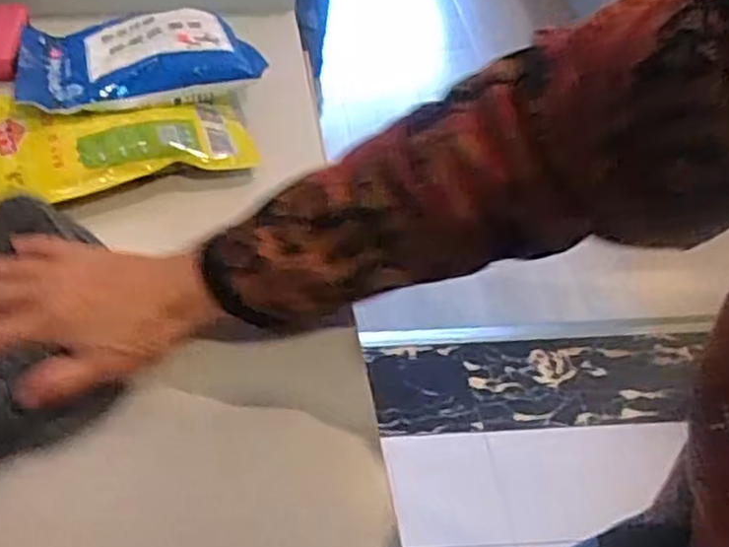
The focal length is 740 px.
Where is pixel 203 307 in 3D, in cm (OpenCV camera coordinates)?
(-8.7, 1.9, 38.8)

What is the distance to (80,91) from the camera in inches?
19.64

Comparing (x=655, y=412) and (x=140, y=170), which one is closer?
(x=140, y=170)

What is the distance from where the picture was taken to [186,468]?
1.228ft

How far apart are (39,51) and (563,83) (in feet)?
1.329

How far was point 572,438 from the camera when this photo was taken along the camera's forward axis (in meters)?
1.315

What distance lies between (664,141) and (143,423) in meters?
0.273

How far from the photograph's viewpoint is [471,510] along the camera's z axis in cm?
121.7

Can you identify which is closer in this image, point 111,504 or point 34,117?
point 111,504

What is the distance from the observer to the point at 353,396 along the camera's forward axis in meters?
0.415

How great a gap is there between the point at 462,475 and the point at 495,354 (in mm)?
243

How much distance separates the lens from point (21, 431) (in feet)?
1.172

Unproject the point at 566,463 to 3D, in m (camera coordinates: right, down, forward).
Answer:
(0.325, 0.317, 1.287)

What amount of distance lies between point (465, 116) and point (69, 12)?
16.16 inches

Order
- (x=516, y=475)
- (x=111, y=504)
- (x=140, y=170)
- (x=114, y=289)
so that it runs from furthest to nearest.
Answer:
(x=516, y=475), (x=140, y=170), (x=114, y=289), (x=111, y=504)

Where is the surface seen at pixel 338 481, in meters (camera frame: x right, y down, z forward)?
(-0.015, 0.109, 0.386)

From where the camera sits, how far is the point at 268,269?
1.208ft

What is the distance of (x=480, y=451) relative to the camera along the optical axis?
4.210 feet

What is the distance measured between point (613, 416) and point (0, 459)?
3.832ft

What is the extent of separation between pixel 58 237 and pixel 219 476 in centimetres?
18.1

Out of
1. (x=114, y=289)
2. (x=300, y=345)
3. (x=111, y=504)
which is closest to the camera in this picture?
(x=111, y=504)

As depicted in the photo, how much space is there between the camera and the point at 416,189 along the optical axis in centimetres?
35.4

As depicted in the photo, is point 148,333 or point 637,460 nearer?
point 148,333
